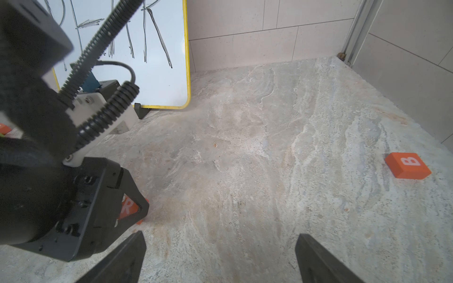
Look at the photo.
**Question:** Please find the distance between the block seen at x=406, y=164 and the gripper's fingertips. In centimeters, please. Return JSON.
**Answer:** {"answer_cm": 27.3}

